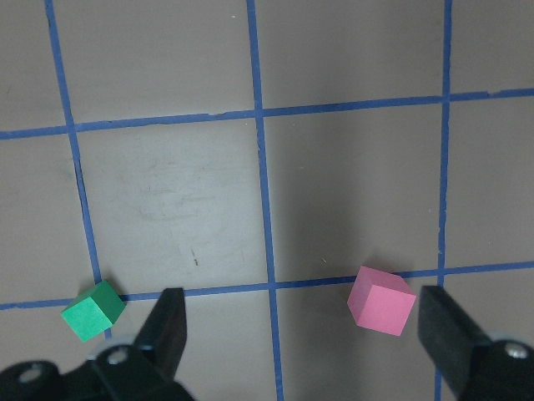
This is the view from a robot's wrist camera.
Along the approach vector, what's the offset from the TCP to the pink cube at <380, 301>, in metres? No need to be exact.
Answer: 0.31 metres
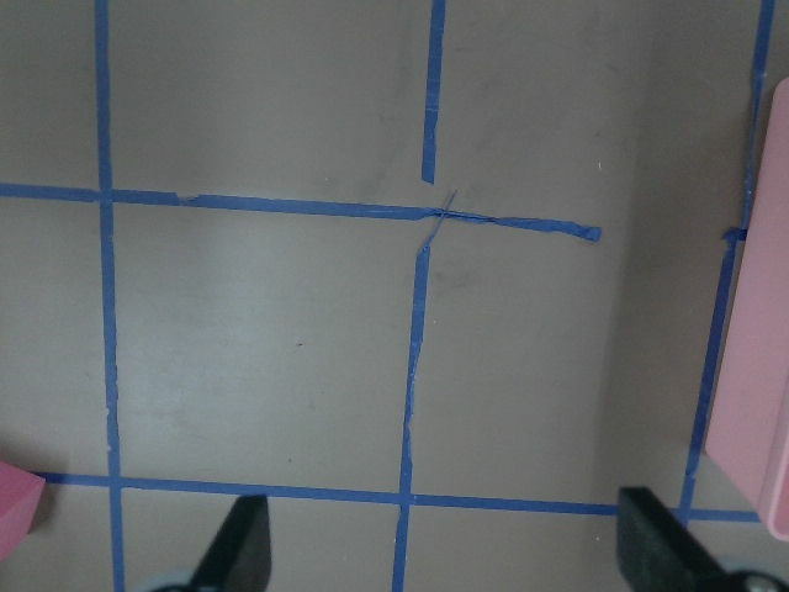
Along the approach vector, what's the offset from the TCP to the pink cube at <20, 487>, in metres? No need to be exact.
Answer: 0.28 metres
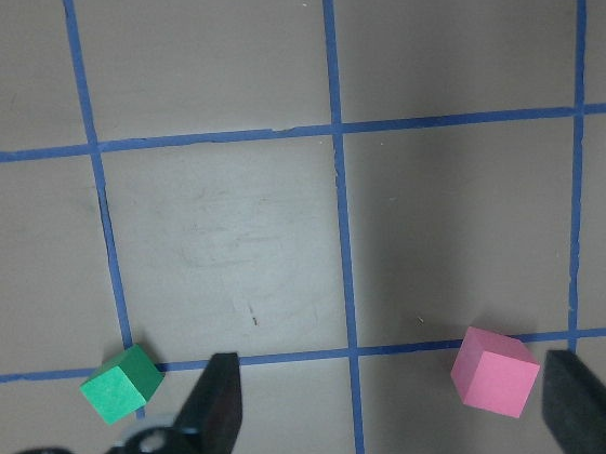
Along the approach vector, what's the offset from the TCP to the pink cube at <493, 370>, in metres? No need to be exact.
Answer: 0.31 metres
